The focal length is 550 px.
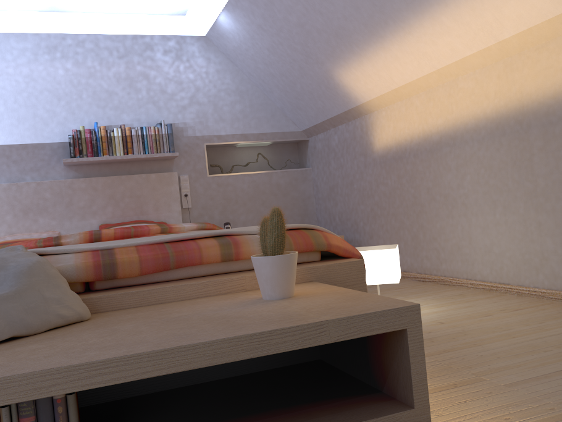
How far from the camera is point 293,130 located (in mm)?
5215

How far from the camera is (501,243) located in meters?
3.00

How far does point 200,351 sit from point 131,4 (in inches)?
160

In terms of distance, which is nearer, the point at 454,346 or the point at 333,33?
the point at 454,346

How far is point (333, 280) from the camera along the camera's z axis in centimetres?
197

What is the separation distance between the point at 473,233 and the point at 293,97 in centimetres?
219

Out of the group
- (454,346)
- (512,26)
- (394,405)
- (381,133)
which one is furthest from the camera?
(381,133)

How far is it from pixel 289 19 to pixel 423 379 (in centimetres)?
310

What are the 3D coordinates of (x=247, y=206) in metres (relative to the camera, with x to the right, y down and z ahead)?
(-0.30, -0.04, 5.03)

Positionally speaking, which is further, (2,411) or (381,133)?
(381,133)

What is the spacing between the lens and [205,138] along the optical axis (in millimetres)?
4915

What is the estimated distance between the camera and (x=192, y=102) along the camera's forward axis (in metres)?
4.88

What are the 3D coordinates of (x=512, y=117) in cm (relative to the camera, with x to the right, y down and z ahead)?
(120, -48, 285)

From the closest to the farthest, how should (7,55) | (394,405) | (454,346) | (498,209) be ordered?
(394,405) < (454,346) < (498,209) < (7,55)

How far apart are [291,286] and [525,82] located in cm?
185

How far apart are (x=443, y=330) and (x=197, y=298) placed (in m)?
1.10

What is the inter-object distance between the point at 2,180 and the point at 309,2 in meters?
2.75

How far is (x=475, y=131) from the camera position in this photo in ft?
10.2

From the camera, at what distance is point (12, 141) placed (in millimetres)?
4361

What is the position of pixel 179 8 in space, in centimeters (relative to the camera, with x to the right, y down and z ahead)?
(-87, -173, 472)

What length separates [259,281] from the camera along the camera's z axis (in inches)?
64.3

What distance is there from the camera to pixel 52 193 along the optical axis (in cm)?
436

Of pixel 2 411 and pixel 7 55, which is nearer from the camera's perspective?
pixel 2 411
